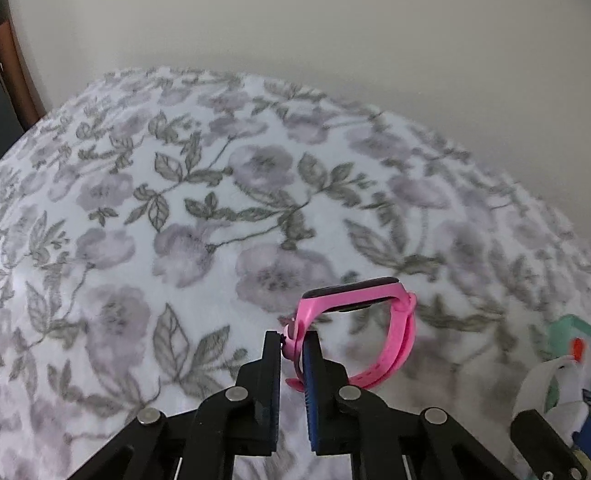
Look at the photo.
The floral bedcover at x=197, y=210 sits 23.3 cm from the camera.
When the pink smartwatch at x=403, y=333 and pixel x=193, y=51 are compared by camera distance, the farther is pixel x=193, y=51.
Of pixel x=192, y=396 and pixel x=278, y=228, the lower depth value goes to pixel x=192, y=396.
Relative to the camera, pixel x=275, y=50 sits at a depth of 36.5 cm.
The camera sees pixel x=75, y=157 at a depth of 27.6 cm.
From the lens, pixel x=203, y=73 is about 39.9 cm away.
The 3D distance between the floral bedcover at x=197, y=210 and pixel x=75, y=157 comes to 22.6 cm.
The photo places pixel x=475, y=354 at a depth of 17.8 cm.
